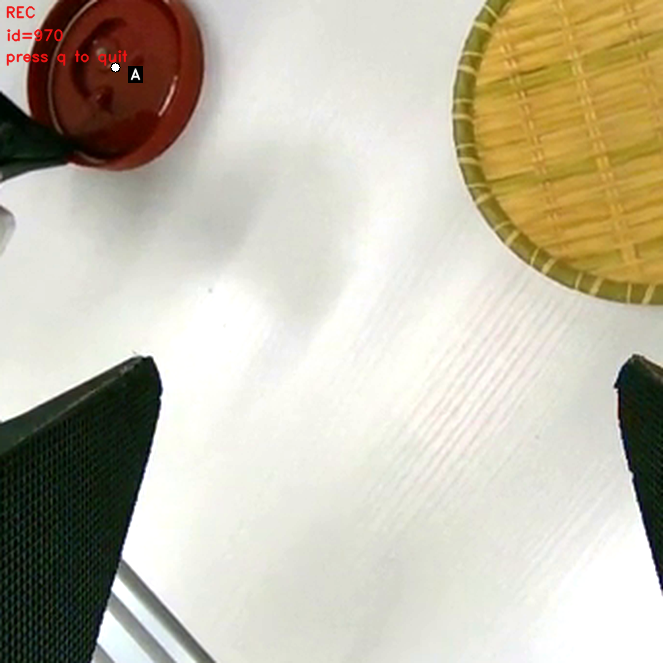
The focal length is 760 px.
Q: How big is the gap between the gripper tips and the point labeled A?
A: Approx. 37.1 centimeters
